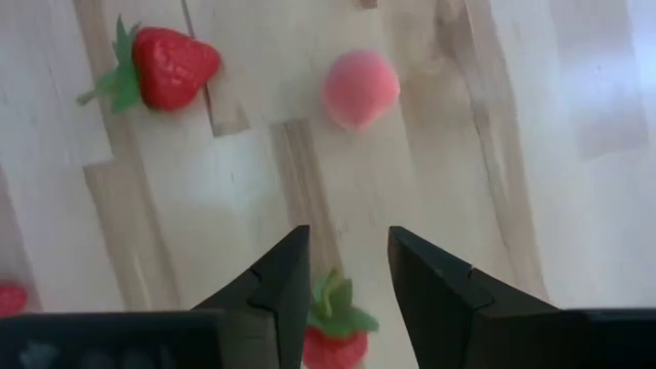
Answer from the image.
- how far in front of the tool tip is the strawberry at x=333, y=333, along the approach
Report lengths in centimeters. Digits only.
= 2.2
- How do I reposition the tool tip sideways and up or down so it's aimed at the strawberry at x=333, y=333? Report lengths in centimeters. Digits only. Positive means left and down.
= (0.7, 6.1)
